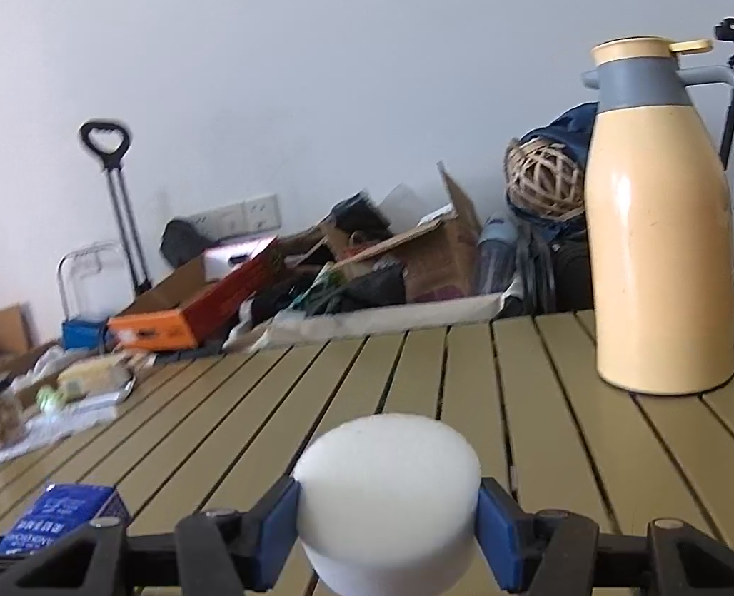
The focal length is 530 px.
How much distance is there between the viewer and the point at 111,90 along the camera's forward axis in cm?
135.3

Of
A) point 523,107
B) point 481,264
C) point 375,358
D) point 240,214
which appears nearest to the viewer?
point 375,358

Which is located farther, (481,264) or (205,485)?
(481,264)

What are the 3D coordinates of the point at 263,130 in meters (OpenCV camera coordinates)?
(-0.268, -0.438, 1.320)

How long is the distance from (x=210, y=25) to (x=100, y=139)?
0.427m

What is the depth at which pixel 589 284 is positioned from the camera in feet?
2.440

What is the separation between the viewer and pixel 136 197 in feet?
4.638

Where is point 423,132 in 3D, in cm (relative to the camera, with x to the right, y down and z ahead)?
(13.5, -40.8, 125.3)

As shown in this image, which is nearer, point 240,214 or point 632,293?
point 632,293

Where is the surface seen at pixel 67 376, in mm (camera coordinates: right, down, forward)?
(-496, 115, 771)

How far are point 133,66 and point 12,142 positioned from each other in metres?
0.534

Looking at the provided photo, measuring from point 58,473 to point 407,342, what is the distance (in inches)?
18.78

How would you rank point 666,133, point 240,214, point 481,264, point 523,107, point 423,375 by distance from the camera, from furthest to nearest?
1. point 240,214
2. point 523,107
3. point 481,264
4. point 423,375
5. point 666,133

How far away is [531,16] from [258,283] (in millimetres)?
920

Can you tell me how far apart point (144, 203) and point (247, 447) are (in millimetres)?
1147

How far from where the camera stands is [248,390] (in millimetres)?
648

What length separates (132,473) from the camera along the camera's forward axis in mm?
468

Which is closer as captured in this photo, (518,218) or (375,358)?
(375,358)

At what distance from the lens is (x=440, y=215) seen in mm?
1103

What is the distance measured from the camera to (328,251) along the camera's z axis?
1.212m

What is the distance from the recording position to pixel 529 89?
118.3 centimetres

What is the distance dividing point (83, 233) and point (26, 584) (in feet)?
5.366

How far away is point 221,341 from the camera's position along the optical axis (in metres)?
0.936
